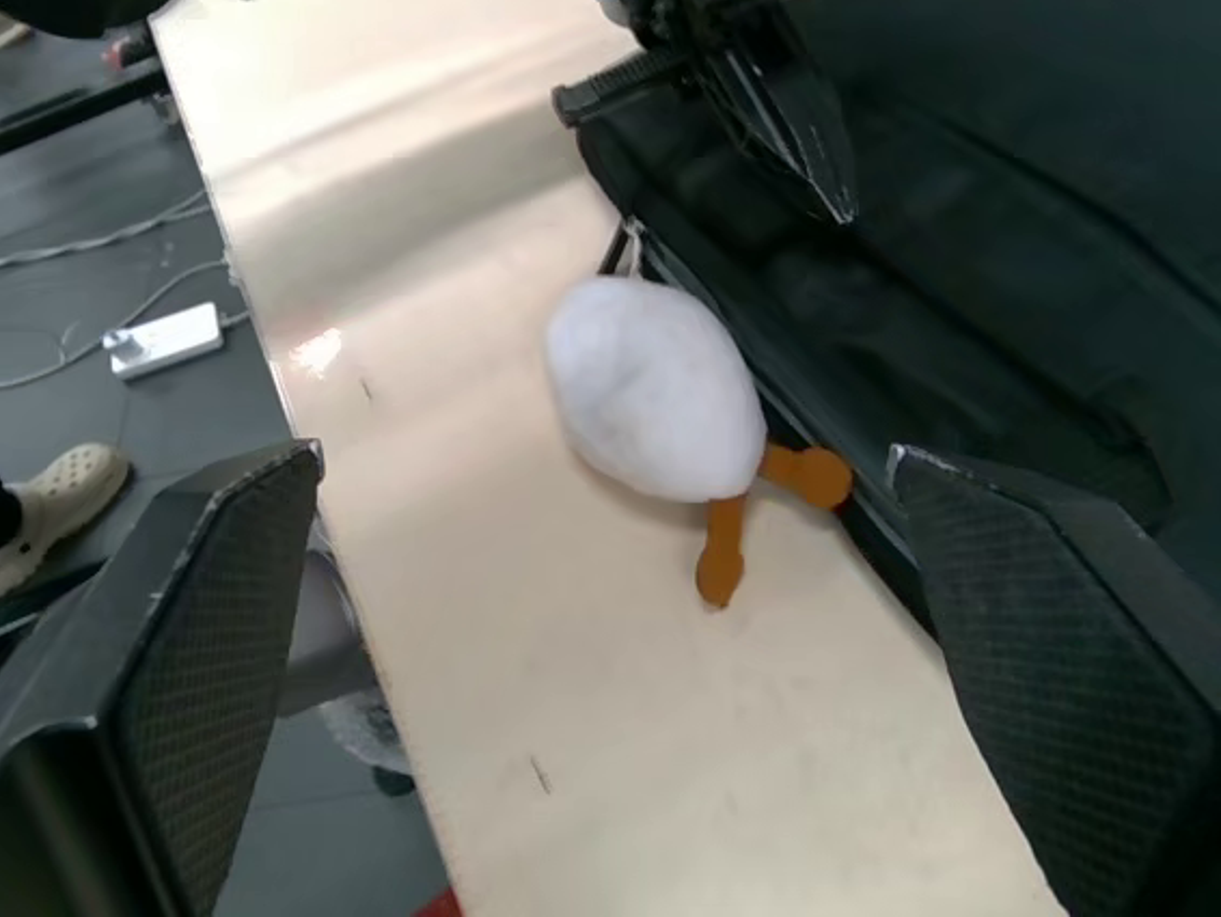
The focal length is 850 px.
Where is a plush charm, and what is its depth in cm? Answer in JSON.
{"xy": [656, 404], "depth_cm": 26.0}
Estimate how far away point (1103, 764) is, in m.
0.07
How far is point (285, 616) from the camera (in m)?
0.09
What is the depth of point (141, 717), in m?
0.06
